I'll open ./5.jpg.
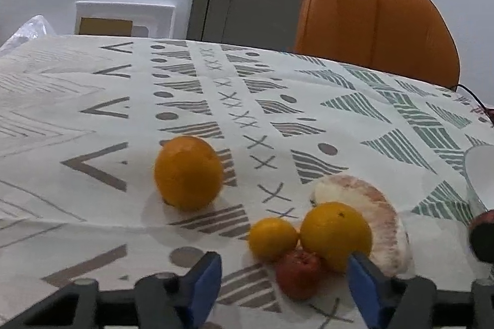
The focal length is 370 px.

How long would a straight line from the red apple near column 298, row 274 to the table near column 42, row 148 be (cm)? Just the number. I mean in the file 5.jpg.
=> 18.5
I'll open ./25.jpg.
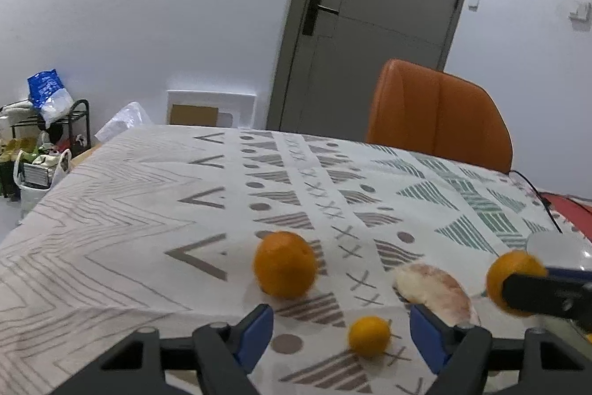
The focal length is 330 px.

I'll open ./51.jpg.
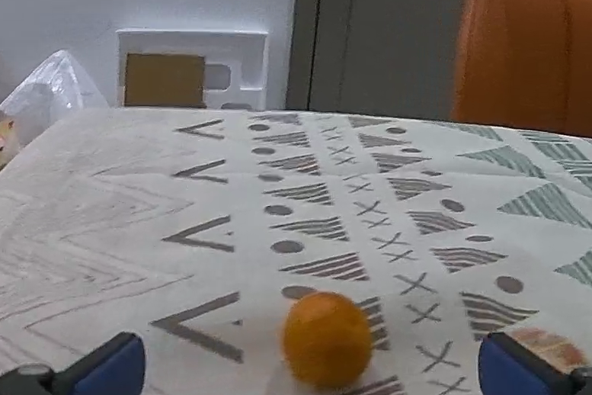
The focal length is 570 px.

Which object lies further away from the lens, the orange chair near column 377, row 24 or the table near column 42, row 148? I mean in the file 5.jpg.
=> orange chair
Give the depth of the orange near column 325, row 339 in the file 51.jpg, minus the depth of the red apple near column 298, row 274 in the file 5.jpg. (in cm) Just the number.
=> 6.0
